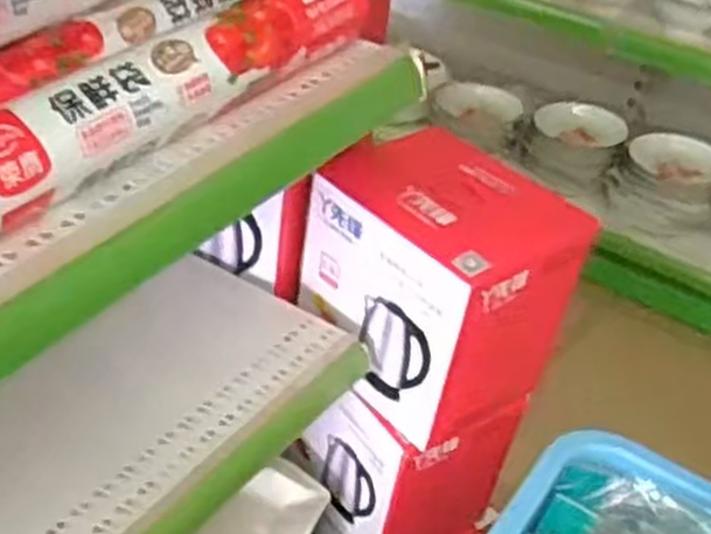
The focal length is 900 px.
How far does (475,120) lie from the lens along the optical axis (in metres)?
1.917

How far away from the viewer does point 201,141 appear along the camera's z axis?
58.1 centimetres

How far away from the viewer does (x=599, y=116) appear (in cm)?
185.3

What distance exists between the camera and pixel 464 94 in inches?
76.29

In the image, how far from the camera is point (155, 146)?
0.551 meters

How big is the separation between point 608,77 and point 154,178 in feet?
5.608

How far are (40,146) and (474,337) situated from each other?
1.467 ft

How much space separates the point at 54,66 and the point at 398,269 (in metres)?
0.377

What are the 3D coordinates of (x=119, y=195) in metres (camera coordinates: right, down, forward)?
(-0.137, -0.041, 0.515)

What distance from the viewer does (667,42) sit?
1.680 metres

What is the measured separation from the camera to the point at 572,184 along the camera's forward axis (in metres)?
1.855

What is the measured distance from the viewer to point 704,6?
5.378 ft

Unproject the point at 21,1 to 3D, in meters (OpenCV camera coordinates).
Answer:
(-0.195, -0.154, 0.523)

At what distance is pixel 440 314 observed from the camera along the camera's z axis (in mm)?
797

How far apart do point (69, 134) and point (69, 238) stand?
5.5 centimetres

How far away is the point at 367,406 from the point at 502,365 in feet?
0.459

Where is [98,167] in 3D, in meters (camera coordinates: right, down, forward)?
(-0.144, -0.055, 0.497)

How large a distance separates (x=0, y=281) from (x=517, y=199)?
1.745ft
